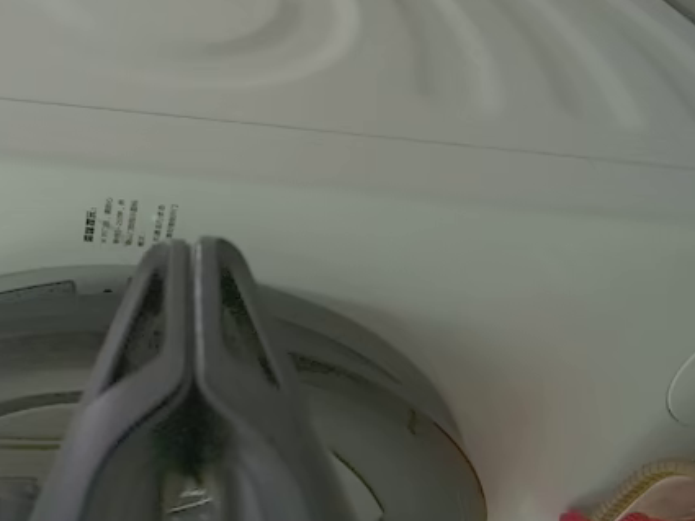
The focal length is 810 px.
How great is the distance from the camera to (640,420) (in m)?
0.582

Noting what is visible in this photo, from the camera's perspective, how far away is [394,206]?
0.429m

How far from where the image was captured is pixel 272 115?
1.457 ft

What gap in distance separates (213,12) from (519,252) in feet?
0.812

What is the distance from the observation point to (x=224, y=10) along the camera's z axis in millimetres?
534

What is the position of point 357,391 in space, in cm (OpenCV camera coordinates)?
(0.2, 6.8, 45.0)

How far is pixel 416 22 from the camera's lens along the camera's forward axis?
58.5cm

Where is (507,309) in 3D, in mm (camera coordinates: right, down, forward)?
(87, 26, 493)

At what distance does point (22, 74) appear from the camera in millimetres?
414

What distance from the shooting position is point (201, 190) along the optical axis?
400mm

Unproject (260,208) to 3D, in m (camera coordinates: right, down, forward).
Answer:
(-0.045, -0.026, 0.414)

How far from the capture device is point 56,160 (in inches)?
14.69

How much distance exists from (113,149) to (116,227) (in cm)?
4.3

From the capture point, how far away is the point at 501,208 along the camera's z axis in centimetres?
44.0

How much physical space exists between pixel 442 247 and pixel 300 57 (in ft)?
0.495
